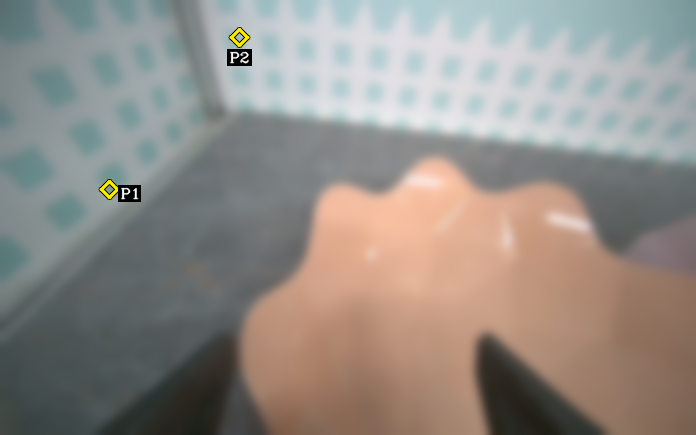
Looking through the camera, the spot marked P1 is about 296 millimeters away.
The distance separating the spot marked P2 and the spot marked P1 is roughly 284 millimeters.
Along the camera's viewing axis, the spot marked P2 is 397 millimeters out.
